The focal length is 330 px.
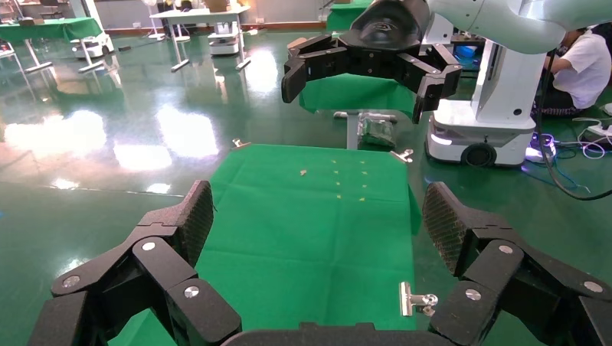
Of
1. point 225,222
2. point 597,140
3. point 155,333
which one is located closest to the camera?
point 155,333

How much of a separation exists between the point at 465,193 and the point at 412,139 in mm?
610

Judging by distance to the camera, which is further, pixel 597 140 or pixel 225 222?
pixel 597 140

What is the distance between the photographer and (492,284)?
90 millimetres

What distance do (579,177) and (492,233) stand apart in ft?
7.639

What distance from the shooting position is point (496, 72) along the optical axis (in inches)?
70.14

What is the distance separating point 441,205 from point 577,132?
9.285 ft

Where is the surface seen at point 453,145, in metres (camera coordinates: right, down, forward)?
(0.871, -0.165, 1.972)

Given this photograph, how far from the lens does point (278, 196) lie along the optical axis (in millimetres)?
894

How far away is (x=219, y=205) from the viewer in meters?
0.852

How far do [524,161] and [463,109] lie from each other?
0.486m

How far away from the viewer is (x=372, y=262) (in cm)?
70.7

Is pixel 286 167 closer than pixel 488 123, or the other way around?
pixel 286 167

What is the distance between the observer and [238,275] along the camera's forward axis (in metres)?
0.675

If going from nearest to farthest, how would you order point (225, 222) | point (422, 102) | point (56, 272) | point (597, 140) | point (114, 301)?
point (114, 301), point (422, 102), point (225, 222), point (56, 272), point (597, 140)

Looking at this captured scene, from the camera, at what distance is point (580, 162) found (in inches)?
80.81

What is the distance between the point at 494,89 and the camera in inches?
70.85

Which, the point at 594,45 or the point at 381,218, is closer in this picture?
the point at 381,218

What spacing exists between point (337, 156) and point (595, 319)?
0.993 metres

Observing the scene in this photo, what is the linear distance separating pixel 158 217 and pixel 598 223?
206.9cm

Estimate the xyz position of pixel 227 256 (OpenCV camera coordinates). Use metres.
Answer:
(-0.169, 0.180, 0.717)

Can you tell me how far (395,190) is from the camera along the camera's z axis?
922mm

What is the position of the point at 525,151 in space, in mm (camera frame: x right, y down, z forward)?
(1256, -125, 1909)
